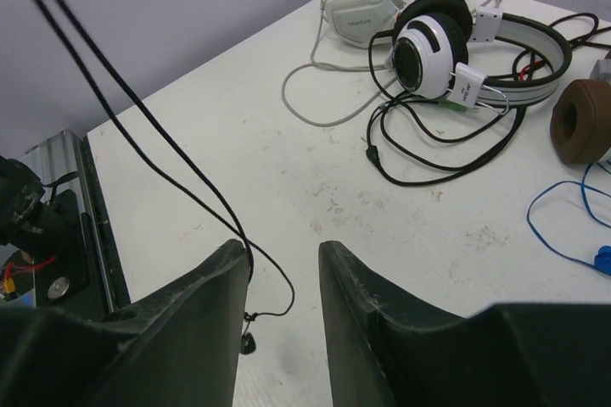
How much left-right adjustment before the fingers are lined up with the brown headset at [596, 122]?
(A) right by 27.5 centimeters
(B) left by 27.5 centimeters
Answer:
A
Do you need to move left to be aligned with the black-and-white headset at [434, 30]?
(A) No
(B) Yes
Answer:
A
